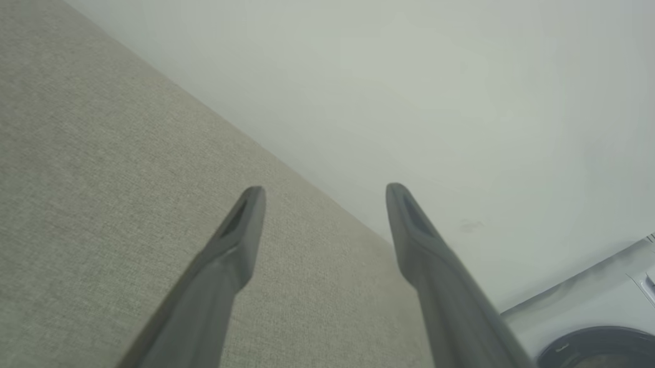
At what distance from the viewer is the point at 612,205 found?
88.0 cm

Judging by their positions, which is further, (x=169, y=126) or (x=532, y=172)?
(x=532, y=172)

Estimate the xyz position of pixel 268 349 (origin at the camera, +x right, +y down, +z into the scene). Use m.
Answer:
(-0.046, 0.131, 0.245)

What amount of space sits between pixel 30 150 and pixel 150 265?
0.112 m

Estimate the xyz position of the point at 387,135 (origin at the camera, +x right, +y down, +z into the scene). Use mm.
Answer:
(135, -110, 680)

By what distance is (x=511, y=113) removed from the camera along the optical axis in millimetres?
675

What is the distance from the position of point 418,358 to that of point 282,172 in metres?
0.316

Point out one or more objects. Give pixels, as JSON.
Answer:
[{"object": "white washer", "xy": [627, 330]}]

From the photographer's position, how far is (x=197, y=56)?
0.556 m

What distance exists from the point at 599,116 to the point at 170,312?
0.961m

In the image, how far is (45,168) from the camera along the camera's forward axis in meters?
0.204

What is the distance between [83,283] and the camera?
0.182 metres

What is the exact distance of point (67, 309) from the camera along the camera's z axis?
0.169 m

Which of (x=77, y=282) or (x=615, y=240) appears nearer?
(x=77, y=282)

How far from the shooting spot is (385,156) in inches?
28.09

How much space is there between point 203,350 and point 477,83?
2.314 ft

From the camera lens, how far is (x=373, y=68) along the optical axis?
592 millimetres
